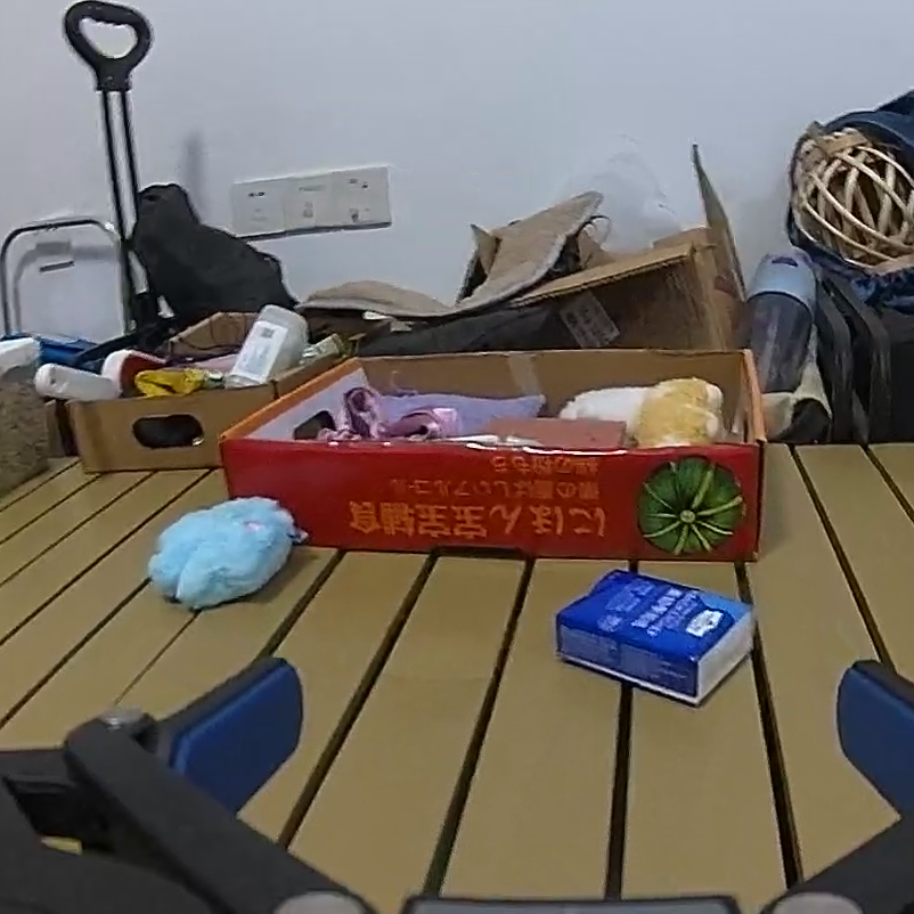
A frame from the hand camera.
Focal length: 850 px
Turned a quarter turn counterclockwise, would the tissue pack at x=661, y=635 sit above the light blue fluffy puff in the picture?
yes
If you edit the photo so the tissue pack and the light blue fluffy puff trade places, would the light blue fluffy puff then be on the right or left of the tissue pack?
right
